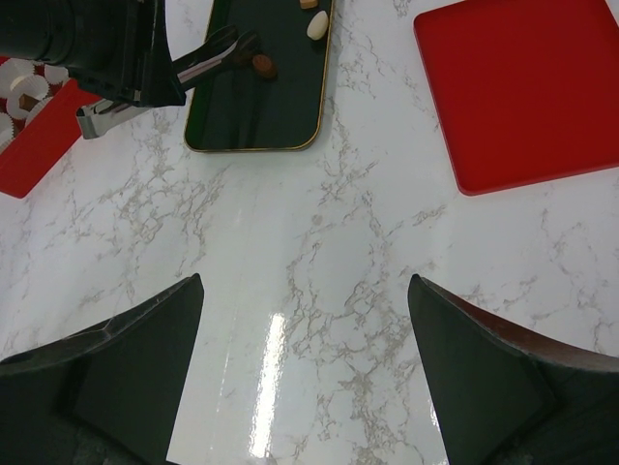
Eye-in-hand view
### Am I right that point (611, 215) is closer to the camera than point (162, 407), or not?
No.

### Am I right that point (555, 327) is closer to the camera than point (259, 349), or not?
Yes.

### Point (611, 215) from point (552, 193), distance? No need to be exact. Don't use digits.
Five centimetres.

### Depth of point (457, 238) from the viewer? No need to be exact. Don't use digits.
Thirty-nine centimetres.

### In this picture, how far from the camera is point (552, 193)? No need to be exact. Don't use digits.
Thirty-eight centimetres.

